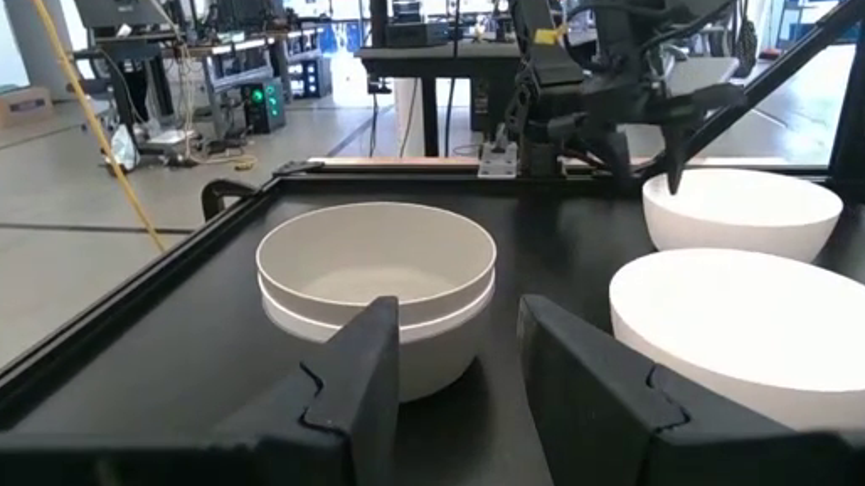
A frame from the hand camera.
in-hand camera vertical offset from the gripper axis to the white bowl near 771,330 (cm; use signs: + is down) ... 13.6
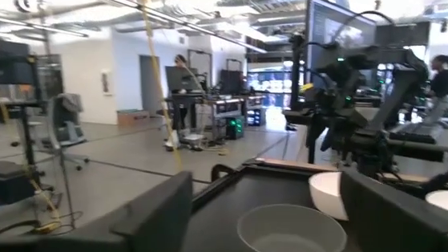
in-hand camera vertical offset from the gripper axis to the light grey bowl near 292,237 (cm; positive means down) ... 26.2
